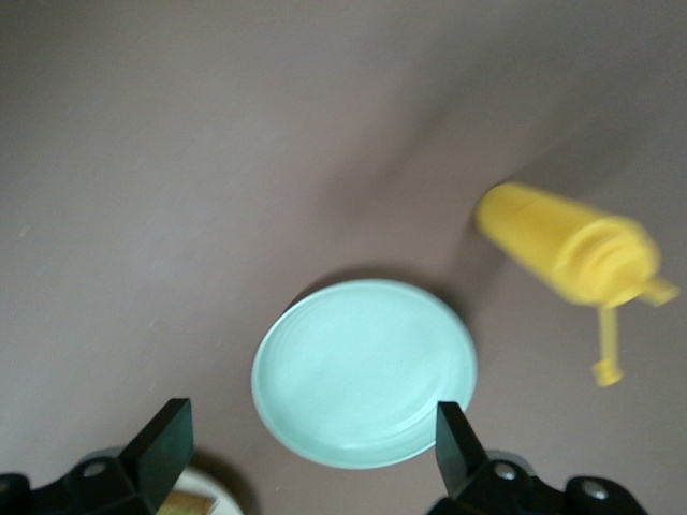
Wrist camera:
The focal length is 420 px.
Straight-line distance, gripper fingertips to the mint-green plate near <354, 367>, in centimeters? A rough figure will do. 23 cm
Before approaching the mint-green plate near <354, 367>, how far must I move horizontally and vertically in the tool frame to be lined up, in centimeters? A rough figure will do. 2 cm right, then 7 cm down
